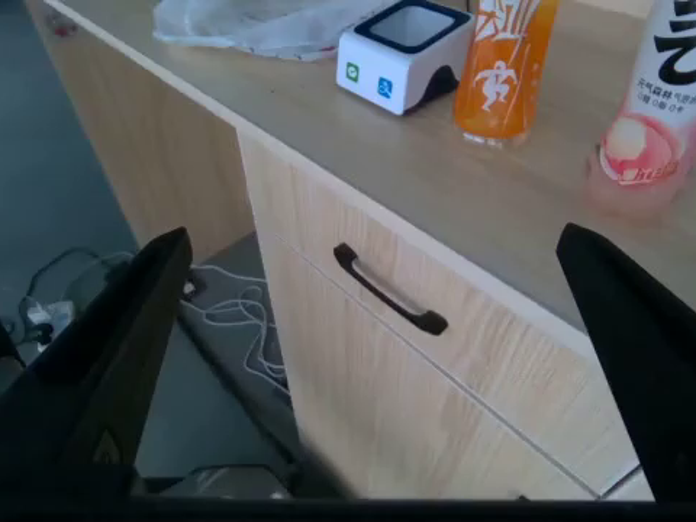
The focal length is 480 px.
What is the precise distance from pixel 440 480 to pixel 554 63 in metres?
0.554

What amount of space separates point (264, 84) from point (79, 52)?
78.3cm

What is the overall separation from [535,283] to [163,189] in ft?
4.164

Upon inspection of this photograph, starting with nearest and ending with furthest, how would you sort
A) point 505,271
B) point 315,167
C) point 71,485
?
point 71,485, point 505,271, point 315,167

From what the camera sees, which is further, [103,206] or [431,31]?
[103,206]

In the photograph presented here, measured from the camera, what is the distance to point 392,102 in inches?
18.09

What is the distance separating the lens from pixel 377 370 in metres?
0.590

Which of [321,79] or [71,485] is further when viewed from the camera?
[321,79]

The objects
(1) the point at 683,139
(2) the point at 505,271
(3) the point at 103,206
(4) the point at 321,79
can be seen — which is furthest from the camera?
(3) the point at 103,206

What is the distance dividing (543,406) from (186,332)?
1.384 meters

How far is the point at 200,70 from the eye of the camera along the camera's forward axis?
56.2 cm

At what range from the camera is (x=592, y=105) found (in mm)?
480

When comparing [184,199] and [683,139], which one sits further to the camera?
[184,199]

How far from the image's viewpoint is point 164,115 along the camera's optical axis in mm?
1268

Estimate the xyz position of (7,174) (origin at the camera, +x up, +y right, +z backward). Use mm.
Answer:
(387, -1528, -2114)

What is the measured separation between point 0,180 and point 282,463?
183.4 centimetres

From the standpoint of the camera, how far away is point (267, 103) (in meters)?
0.502

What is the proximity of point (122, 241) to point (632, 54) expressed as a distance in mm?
1689

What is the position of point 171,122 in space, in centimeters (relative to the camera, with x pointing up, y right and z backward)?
(37.7, -48.2, -129.4)

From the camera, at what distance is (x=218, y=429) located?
134.7cm

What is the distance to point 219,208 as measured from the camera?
156.3cm

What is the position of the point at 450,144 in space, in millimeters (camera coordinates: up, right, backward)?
(108, 94, -447)

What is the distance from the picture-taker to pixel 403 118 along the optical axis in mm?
476
